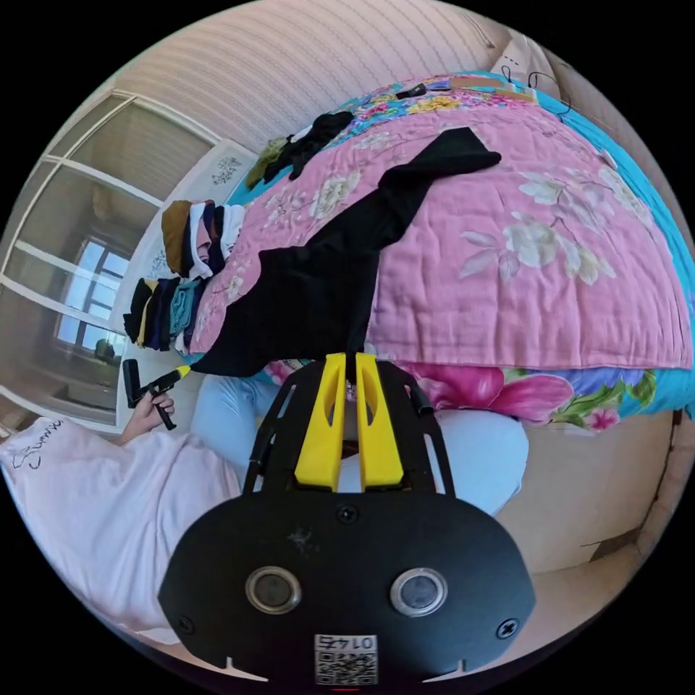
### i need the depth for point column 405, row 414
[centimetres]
7.9

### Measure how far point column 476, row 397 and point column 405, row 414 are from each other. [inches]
7.0

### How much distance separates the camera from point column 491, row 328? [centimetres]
19.0

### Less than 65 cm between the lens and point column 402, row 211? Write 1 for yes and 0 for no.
1

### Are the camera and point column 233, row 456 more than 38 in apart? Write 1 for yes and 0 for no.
0

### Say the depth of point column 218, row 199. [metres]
1.118

